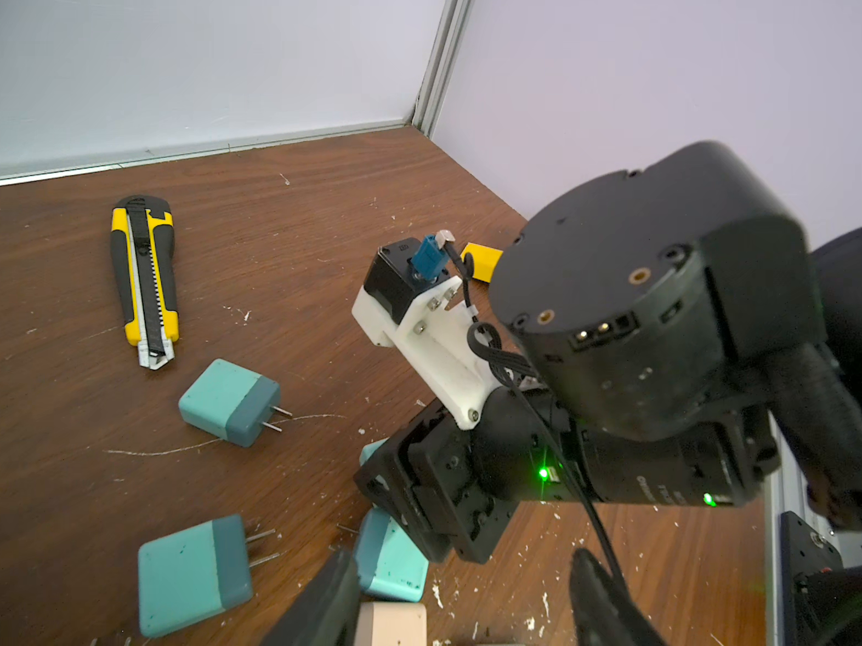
<question>In the left-right direction, how far is the pink plug at (391,624) from the fingers? [m]</question>
<answer>0.036 m left</answer>
<question>Please estimate how far the pink plug at (391,624) lies ahead of the gripper tips along its pointing axis. [m]</question>
<answer>About 0.053 m</answer>
<question>up or down in the picture so the gripper points at the pink plug at (391,624)</question>
<answer>Down</answer>
